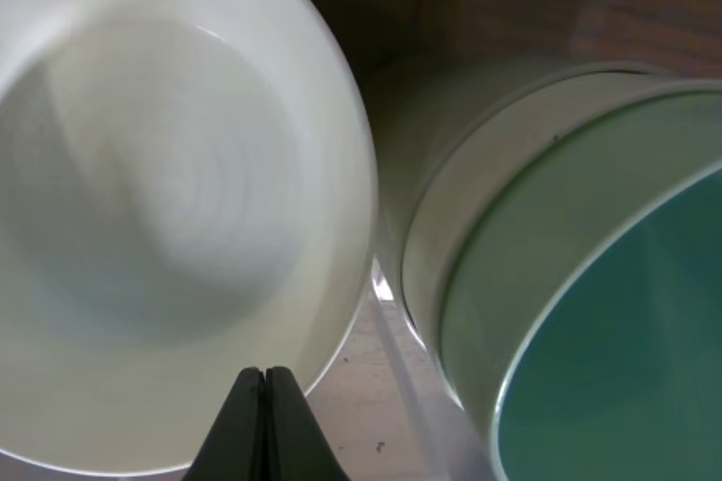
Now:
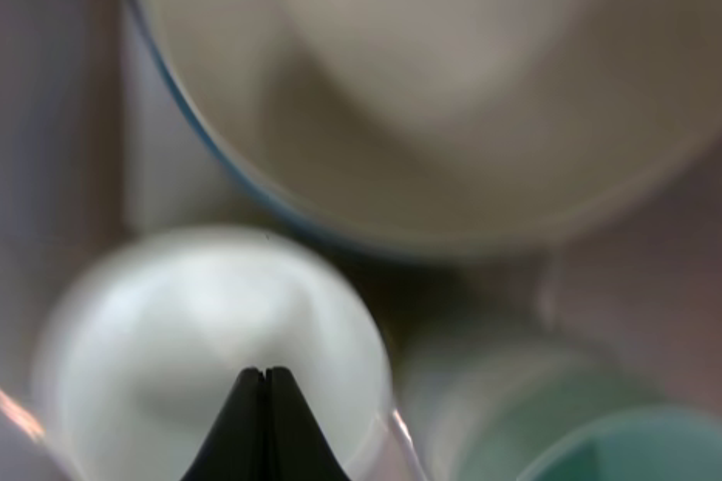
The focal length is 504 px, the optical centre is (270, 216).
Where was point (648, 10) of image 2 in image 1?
out of view
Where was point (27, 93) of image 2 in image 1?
out of view
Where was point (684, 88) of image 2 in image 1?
out of view
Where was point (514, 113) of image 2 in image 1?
out of view
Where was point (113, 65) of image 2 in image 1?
out of view
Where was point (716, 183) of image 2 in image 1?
out of view
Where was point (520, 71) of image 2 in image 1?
out of view
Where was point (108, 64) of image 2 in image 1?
out of view
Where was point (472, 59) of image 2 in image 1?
out of view
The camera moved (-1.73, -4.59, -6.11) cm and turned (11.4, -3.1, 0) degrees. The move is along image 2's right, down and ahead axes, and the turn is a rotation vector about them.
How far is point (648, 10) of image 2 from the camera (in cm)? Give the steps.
In image 1: out of view, so can't triangulate
Depth by eye ≈ 18.6 cm
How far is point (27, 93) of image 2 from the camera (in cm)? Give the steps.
In image 1: out of view, so can't triangulate
Depth by eye ≈ 21.0 cm
